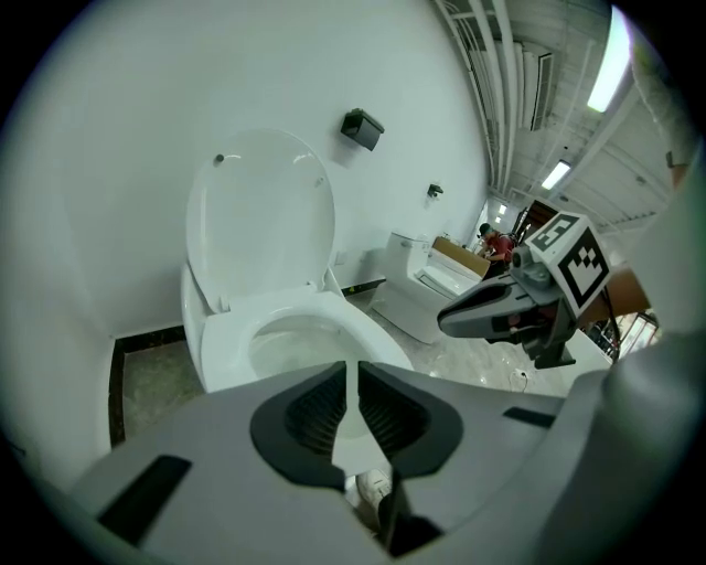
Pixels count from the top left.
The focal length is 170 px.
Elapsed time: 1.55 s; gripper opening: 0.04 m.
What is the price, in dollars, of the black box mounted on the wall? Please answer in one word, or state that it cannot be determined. Unknown.
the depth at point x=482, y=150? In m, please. 1.780
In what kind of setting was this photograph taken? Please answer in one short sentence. The photograph was taken indoors, in an area with white walls and bathroom fixtures.
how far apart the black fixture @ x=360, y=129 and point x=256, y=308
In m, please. 0.783
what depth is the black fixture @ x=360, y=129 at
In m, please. 0.562
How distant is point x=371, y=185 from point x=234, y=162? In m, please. 0.813
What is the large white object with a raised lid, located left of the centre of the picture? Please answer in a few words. A toilet.
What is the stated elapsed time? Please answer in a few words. 1.55 s.
